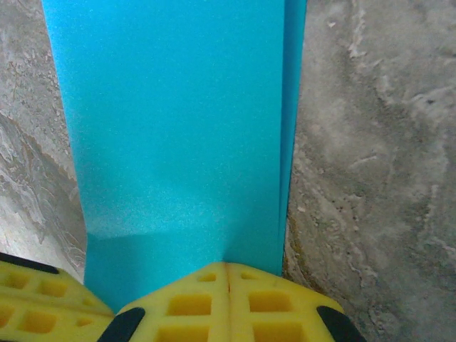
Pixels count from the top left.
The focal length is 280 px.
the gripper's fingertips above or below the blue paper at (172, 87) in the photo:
below
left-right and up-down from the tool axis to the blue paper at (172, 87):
1.8cm to the left, then 5.9cm up
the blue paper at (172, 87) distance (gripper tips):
6.4cm
